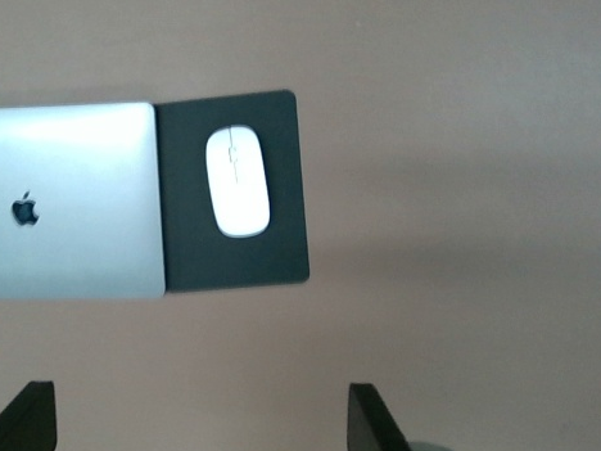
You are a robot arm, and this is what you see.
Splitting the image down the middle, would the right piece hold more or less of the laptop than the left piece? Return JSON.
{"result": "less"}
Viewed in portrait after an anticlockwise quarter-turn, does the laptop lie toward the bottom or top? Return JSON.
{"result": "bottom"}
